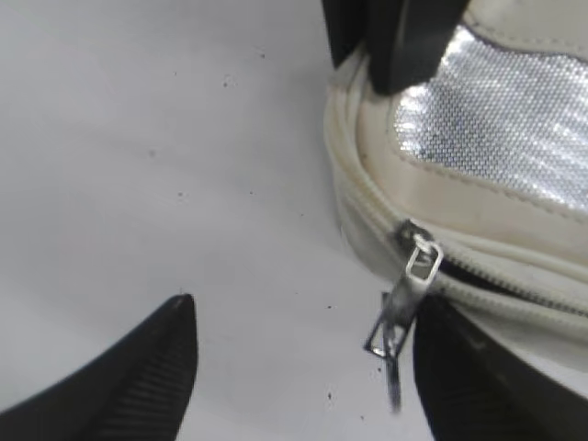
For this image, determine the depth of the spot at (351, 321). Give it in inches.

9.2 inches

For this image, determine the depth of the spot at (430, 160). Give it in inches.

4.3 inches

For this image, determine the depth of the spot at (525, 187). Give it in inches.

4.1 inches

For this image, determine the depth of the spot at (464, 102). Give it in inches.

4.4 inches

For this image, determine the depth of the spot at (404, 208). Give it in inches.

4.2 inches

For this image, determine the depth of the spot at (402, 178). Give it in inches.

4.3 inches

